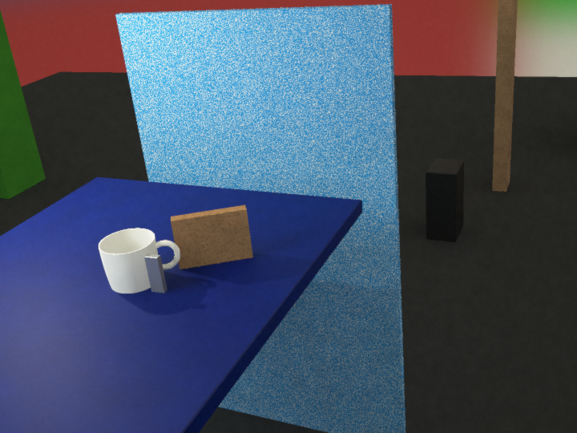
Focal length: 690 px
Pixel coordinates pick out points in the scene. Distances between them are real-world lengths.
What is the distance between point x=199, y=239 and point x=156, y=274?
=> 104 mm.
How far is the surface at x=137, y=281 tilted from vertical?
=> 5 degrees.
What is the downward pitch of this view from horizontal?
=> 25 degrees.
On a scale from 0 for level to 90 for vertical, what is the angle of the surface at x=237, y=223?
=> 90 degrees.
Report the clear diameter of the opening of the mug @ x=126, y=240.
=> 91 mm.
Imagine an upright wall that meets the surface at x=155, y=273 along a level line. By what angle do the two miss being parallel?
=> 0 degrees.
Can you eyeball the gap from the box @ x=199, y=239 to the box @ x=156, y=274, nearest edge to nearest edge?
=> 66 mm.
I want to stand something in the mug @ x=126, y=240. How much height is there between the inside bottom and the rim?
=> 75 mm.
